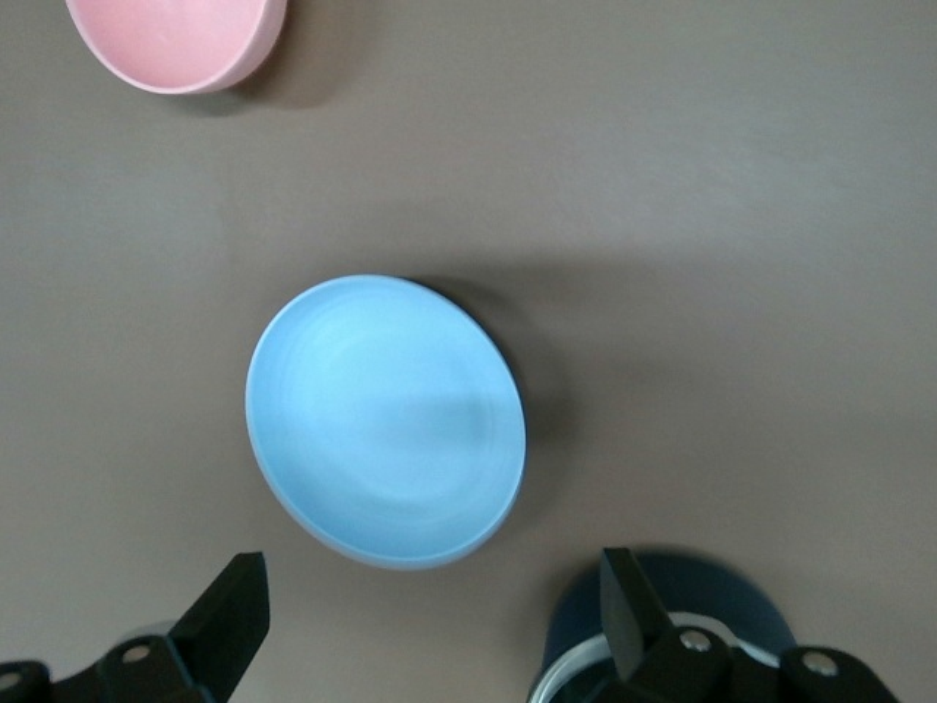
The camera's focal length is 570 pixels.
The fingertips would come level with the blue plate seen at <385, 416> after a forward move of 23.3 centimetres.
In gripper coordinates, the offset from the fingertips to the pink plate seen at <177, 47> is 17.6 centimetres left, 23.2 centimetres up and 22.6 centimetres forward.
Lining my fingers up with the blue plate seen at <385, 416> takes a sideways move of 4.7 centimetres left.
